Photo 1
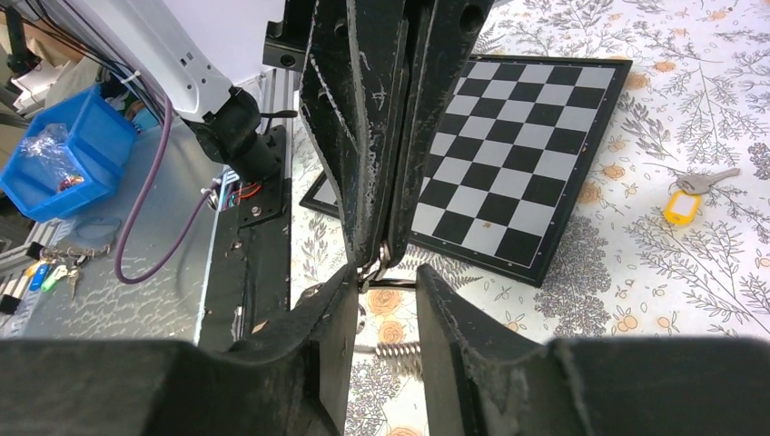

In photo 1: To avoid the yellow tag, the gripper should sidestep left.
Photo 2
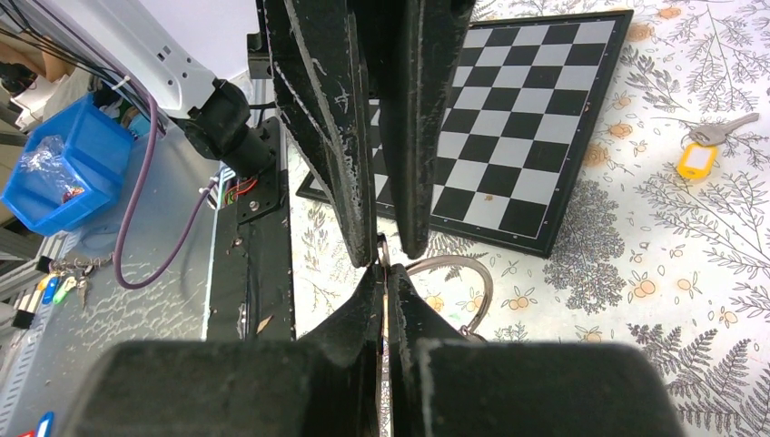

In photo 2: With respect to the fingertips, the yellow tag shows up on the right side of the frame.
